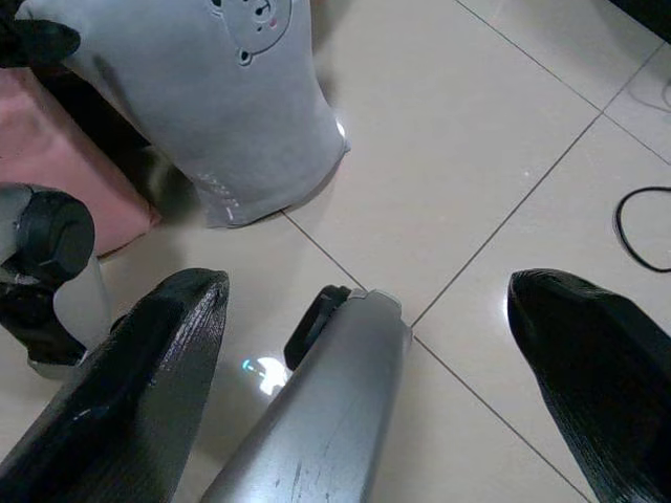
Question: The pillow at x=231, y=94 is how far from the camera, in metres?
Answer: 0.449 m

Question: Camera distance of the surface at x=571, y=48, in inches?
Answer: 34.0 in

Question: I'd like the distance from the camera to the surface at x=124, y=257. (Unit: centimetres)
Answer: 67.3 cm

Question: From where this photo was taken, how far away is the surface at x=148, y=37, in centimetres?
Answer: 38.3 cm

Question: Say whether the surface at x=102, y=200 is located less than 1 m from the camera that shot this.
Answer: yes

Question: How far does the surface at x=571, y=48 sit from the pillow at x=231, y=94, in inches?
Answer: 30.3 in

